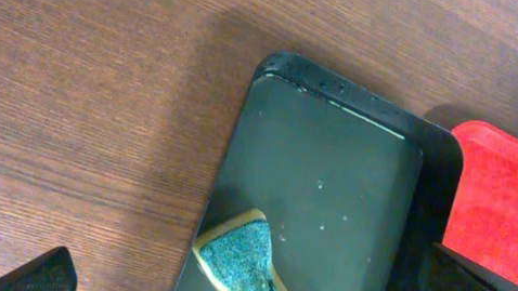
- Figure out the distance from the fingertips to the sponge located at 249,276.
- About 15.4 cm
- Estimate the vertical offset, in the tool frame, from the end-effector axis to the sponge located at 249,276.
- 11.5 cm down
